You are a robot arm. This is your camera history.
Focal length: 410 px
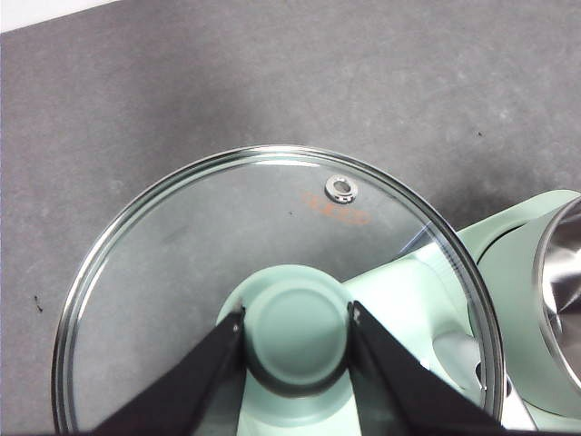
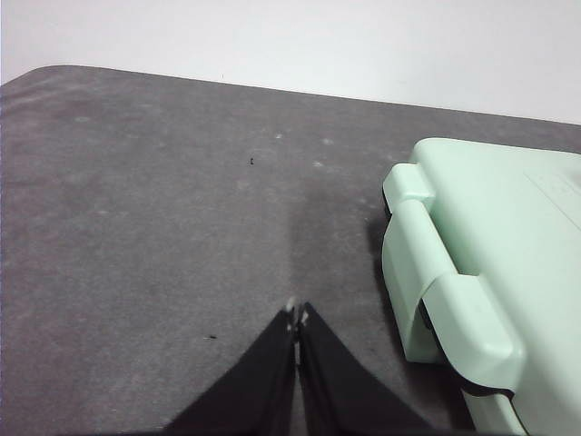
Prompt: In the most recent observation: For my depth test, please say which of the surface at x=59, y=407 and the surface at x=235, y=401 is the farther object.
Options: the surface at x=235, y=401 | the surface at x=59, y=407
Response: the surface at x=59, y=407

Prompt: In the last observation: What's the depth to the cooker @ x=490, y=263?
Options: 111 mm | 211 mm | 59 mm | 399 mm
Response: 211 mm

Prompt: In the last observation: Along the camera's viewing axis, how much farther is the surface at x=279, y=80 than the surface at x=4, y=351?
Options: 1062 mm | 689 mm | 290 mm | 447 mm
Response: 447 mm

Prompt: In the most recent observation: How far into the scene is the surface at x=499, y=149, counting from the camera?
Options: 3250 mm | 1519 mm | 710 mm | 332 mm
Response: 332 mm

